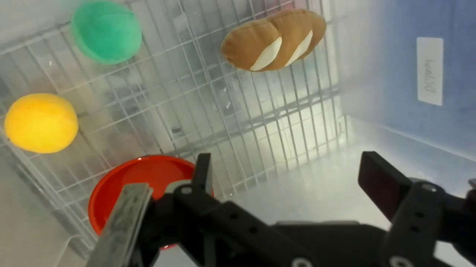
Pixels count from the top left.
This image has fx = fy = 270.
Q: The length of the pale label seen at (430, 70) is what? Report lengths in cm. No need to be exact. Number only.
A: 7
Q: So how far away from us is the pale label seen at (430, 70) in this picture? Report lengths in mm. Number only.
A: 277
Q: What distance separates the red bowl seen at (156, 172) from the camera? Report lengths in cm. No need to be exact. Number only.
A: 38
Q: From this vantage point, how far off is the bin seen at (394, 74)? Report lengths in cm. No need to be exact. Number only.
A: 32
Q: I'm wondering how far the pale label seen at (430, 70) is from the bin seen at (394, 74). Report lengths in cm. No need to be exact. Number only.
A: 5
